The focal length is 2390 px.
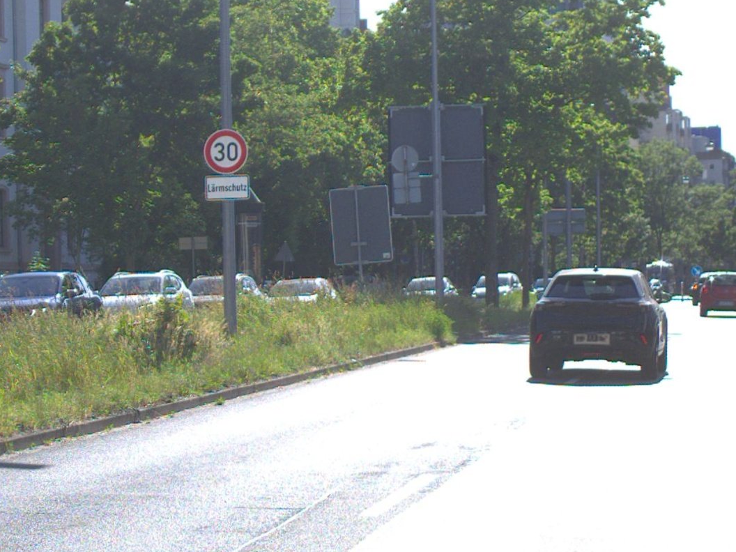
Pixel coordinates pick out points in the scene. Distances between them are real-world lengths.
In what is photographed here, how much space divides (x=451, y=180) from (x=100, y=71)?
19680mm

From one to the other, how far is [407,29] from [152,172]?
10.2 metres

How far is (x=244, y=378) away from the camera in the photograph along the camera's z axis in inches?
1107

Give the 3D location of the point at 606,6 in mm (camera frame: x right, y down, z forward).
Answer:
(6520, -7310, 65733)

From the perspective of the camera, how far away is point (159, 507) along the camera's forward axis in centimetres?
1516

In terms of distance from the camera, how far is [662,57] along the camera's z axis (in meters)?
65.9

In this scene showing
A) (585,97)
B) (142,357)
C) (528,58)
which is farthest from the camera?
(585,97)

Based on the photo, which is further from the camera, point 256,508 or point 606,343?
point 606,343

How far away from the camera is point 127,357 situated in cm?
2502

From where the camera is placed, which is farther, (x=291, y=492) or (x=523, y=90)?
(x=523, y=90)

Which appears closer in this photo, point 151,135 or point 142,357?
point 142,357

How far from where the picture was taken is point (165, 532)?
13871mm

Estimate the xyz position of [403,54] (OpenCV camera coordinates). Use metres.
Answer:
(0.96, -5.95, 64.76)

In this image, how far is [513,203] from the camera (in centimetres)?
6806

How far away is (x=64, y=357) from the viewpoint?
2413 centimetres

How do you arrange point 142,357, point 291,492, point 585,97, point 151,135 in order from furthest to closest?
point 151,135 → point 585,97 → point 142,357 → point 291,492

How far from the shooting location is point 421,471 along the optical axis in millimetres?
17910

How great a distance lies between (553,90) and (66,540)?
178ft

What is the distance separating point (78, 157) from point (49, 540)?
190 feet

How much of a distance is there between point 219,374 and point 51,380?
210 inches

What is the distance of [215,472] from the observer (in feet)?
57.9

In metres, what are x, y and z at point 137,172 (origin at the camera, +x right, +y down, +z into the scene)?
(-6.86, -3.06, 70.87)

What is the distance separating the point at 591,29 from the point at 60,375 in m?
49.5
